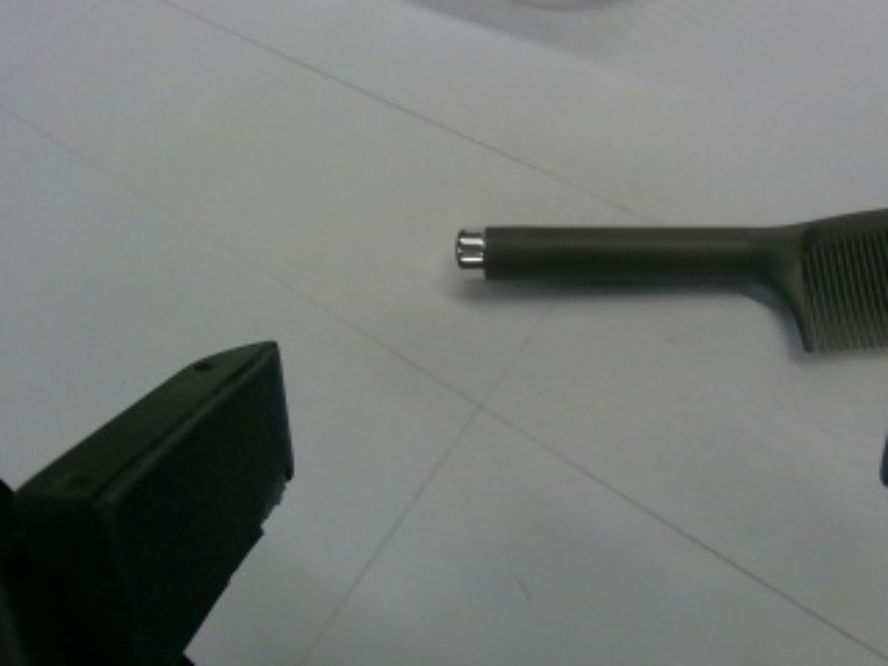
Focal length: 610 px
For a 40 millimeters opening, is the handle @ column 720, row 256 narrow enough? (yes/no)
Yes
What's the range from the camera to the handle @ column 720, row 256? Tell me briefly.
Maybe 199 millimeters.
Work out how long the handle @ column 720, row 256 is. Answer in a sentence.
That's around 106 millimeters.
